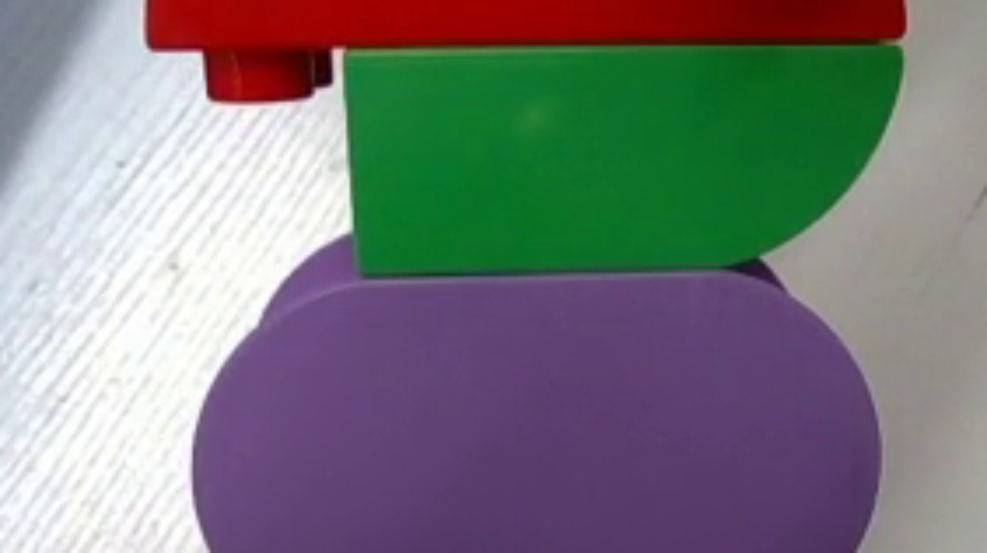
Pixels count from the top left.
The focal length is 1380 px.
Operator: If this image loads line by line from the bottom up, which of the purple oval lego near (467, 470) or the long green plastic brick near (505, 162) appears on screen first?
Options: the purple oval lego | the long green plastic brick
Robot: the purple oval lego
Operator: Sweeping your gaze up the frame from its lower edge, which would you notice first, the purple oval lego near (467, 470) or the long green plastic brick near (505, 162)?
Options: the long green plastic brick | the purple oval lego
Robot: the purple oval lego
